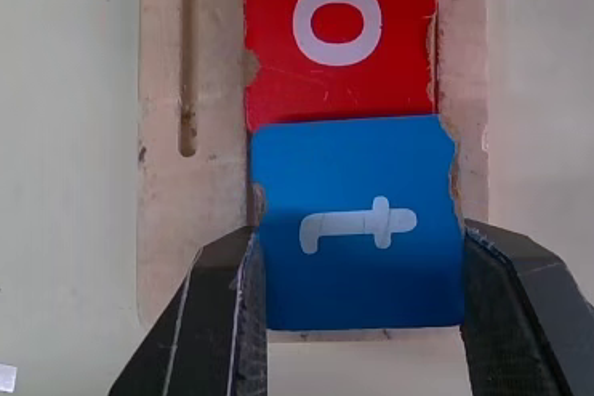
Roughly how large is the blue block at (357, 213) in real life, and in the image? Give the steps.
True size ≈ 3.0 cm
Opposite edges: (352, 120), (364, 328)
Size in pixels = √((364 - 352)² + (328 - 120)²) = 208 px
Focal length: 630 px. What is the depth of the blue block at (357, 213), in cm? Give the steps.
Distance from the camera = focal length · true size / size in pixels = 630 · 3.0 / 208 = 9.1 cm
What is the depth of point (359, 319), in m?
0.09
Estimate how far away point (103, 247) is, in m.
0.11
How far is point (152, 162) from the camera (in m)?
0.10
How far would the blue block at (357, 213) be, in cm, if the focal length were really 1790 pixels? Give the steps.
Distance from the camera = focal length · true size / size in pixels = 1790 · 3.0 / 208 = 25.8 cm
